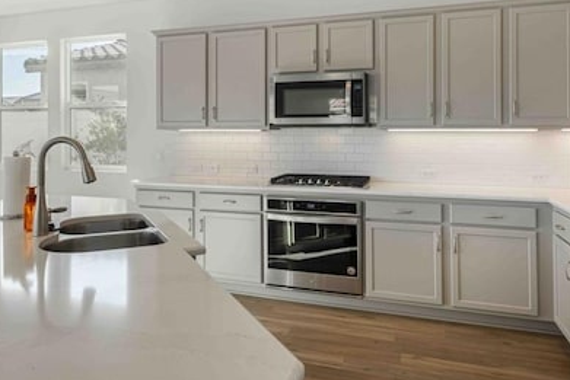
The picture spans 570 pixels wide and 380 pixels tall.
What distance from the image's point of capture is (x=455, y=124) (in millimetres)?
3671

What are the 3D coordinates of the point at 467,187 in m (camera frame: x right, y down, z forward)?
(1.40, -0.03, 3.85)

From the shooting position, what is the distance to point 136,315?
1038 millimetres

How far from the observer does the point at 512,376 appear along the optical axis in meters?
2.87

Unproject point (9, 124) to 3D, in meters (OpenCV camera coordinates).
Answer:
(-3.27, -0.78, 5.42)

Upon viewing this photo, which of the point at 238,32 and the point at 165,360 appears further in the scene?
the point at 238,32

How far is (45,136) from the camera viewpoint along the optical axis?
5220 mm

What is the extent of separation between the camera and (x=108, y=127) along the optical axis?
5.04 metres

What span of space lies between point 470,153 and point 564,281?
3.97ft

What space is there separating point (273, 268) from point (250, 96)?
1.46 meters

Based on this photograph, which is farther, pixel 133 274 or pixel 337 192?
pixel 337 192

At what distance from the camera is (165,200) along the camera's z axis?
163 inches

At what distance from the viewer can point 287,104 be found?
396 centimetres

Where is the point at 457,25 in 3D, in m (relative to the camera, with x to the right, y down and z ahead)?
(1.26, -1.22, 3.59)

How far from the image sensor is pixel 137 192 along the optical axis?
427 centimetres

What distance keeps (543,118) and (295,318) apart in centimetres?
225

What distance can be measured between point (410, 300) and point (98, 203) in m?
2.30

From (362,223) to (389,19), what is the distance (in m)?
1.58

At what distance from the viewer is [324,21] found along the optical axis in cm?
386

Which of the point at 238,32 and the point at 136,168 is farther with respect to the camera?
the point at 136,168

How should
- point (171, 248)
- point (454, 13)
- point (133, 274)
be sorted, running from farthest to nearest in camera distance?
1. point (454, 13)
2. point (171, 248)
3. point (133, 274)

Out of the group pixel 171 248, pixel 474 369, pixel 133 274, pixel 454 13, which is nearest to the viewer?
pixel 133 274

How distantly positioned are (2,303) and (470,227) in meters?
3.07
